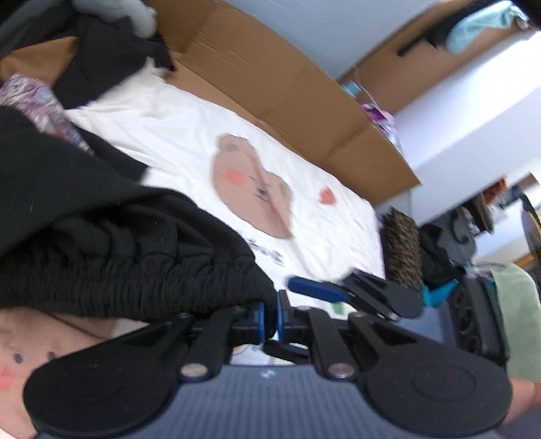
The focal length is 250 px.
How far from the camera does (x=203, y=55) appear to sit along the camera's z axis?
530 mm

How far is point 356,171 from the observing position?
25.69 inches

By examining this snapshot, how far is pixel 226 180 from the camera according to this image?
0.429 m

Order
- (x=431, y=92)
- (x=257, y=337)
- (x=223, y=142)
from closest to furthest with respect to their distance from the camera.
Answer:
(x=257, y=337), (x=223, y=142), (x=431, y=92)

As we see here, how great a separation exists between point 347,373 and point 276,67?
659 mm

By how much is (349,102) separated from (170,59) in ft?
1.517

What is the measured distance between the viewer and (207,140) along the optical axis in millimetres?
440

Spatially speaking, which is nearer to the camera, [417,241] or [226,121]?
[226,121]

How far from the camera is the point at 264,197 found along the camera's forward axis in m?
0.471

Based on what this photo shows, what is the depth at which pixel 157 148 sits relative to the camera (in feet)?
1.173

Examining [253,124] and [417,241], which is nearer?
[253,124]

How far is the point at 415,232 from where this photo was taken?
0.758 metres

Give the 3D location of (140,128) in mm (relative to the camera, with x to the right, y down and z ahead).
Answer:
(-218, -178, 346)

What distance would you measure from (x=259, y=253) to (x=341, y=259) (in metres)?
0.230

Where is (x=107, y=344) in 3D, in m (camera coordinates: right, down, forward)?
(-0.055, 0.037, 0.064)

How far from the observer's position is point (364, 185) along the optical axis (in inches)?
26.66

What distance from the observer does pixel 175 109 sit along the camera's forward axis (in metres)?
0.413

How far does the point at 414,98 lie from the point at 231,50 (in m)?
0.696

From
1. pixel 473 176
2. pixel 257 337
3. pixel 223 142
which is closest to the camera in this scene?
pixel 257 337

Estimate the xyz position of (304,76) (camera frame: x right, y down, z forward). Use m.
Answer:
(0.085, -0.399, 0.526)

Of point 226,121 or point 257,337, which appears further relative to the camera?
point 226,121

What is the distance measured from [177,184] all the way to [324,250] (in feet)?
1.069

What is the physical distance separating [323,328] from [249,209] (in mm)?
364
